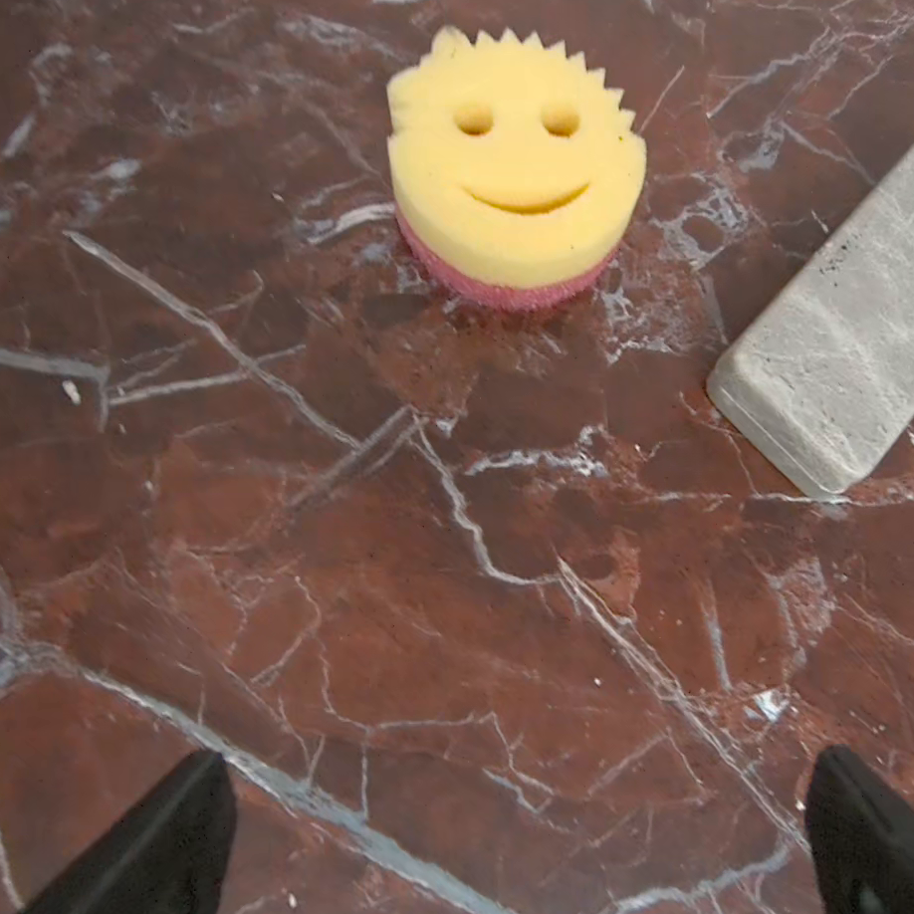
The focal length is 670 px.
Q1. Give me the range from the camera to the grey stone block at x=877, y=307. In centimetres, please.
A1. 26.5 centimetres.

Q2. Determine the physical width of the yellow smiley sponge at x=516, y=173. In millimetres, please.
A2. 99 millimetres.

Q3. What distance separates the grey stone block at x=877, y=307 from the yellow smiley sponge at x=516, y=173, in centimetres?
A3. 15.0 centimetres.

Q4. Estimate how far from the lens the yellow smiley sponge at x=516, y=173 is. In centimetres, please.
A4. 25.5 centimetres.

